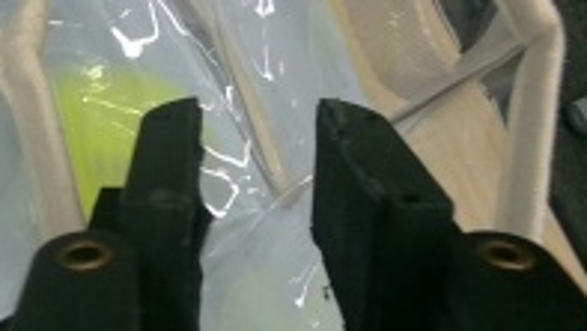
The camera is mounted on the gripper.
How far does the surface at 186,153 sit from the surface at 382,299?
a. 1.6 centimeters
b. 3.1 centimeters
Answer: b
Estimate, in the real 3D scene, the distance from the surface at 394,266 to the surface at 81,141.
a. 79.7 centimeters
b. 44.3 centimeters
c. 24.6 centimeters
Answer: c
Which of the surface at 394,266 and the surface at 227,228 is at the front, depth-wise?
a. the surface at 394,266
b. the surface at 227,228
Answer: a
